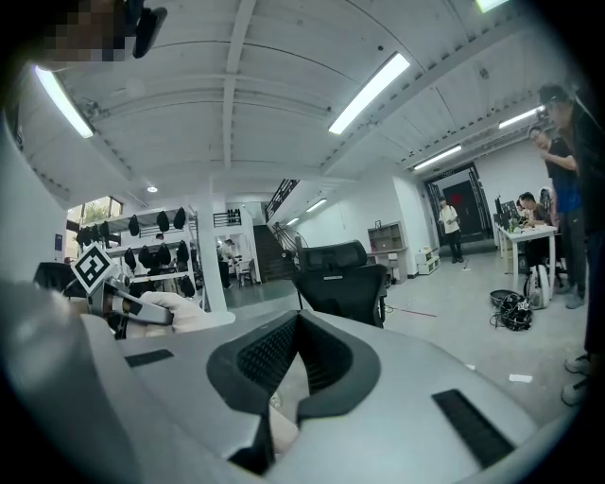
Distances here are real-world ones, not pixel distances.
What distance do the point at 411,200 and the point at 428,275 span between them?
1.93 metres

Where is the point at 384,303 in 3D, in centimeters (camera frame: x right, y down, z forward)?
(67.2, 52.9, 103.3)

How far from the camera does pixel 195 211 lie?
6.626ft

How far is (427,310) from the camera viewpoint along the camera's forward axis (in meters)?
1.41

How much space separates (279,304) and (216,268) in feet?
4.00

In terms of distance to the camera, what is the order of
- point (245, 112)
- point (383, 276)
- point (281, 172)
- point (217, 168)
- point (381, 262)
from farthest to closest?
point (381, 262) → point (281, 172) → point (217, 168) → point (245, 112) → point (383, 276)

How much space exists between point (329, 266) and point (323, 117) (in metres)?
2.22

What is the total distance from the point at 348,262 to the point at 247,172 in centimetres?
260.2

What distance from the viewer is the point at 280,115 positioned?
1.60m

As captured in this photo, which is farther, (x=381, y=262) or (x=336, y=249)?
(x=381, y=262)

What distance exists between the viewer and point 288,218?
16.528 ft

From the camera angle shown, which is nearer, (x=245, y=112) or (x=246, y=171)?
(x=245, y=112)

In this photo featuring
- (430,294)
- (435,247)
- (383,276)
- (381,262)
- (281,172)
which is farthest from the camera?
(435,247)

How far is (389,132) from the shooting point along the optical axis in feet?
6.82

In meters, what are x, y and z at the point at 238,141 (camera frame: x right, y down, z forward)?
(-1.034, -1.590, 1.916)

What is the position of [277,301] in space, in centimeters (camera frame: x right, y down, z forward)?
(-47.0, 112.2, 248.6)

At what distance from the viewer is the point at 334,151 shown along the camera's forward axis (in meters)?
2.65

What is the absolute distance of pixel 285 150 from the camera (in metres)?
2.41

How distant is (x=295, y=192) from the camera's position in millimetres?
4367

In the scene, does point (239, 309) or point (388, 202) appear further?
point (388, 202)

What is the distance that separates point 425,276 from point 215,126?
478.1 centimetres

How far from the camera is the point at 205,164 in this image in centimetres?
214.6

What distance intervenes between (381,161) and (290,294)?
12.297ft
